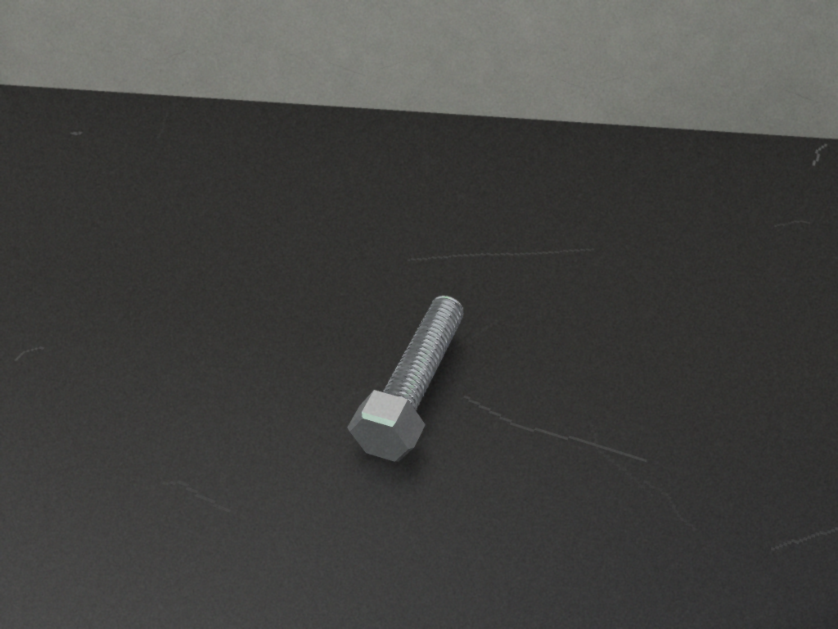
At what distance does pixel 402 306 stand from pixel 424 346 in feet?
0.082

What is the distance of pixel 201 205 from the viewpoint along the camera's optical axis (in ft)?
0.822

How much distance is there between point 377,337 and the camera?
213 mm

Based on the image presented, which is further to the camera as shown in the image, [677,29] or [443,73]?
[443,73]

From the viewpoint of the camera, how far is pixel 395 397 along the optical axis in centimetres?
18.3

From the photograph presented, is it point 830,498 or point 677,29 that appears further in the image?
point 677,29

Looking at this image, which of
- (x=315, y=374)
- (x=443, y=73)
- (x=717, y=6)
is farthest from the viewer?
(x=443, y=73)

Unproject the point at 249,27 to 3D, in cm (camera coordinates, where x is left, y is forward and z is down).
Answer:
(5.0, 27.2, -8.4)

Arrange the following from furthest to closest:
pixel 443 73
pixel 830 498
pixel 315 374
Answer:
pixel 443 73 > pixel 315 374 > pixel 830 498

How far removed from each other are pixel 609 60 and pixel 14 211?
0.168m

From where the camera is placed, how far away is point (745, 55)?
0.254m

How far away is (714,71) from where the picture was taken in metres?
0.259

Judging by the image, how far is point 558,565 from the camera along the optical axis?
17.0 centimetres

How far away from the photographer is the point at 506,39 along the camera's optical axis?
26.2 centimetres

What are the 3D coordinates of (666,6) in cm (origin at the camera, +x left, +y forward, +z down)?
(-6.6, 24.8, -8.2)

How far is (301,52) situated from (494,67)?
0.188 feet

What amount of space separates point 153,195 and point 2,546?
0.362ft

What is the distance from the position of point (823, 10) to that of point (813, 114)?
0.102 ft

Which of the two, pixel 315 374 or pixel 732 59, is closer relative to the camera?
pixel 315 374

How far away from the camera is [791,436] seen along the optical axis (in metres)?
0.190

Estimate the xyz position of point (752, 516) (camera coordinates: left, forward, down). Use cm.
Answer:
(-6.3, 17.6, 3.8)

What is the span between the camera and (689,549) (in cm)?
17.1

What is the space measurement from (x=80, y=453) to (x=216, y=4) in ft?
0.464
